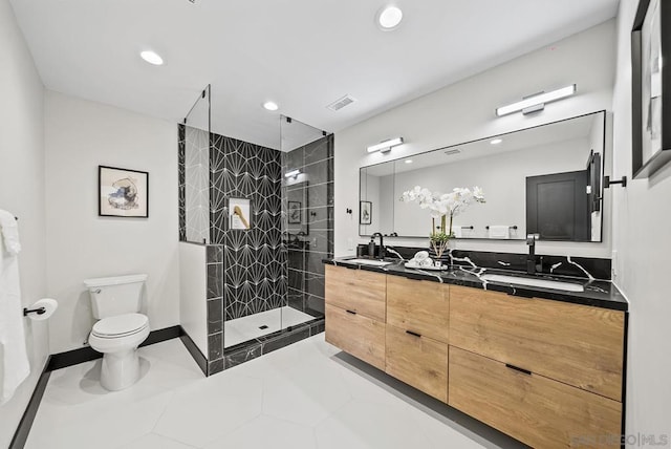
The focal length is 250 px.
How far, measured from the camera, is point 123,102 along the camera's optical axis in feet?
8.22

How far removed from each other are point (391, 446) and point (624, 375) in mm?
1187

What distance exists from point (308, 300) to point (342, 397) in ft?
5.06

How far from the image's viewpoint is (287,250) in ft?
11.7

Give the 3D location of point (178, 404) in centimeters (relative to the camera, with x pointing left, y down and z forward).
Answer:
(113, 130, 184)

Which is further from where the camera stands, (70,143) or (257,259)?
(257,259)

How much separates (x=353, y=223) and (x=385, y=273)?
112cm

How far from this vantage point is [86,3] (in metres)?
1.44

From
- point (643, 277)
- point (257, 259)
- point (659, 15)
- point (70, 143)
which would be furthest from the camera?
point (257, 259)

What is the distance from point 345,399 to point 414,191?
1.76 metres

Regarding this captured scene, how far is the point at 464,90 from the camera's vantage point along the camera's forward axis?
213 centimetres

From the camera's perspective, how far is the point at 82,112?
241 cm

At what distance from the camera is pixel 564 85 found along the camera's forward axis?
1688 millimetres

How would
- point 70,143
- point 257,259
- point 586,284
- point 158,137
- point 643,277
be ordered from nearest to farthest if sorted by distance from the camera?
point 643,277 → point 586,284 → point 70,143 → point 158,137 → point 257,259

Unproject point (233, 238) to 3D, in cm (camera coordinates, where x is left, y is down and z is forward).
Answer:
(140, 19, 350)

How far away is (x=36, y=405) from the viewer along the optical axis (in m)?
1.76

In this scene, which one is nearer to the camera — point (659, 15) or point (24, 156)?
point (659, 15)

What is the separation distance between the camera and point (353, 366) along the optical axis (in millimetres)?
2342

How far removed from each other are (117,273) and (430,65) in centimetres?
346

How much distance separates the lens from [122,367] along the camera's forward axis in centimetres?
202

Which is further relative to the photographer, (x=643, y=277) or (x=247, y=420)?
(x=247, y=420)

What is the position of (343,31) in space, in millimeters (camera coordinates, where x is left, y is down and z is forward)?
(-51, -1242, 1646)

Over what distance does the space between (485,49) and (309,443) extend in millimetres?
2812
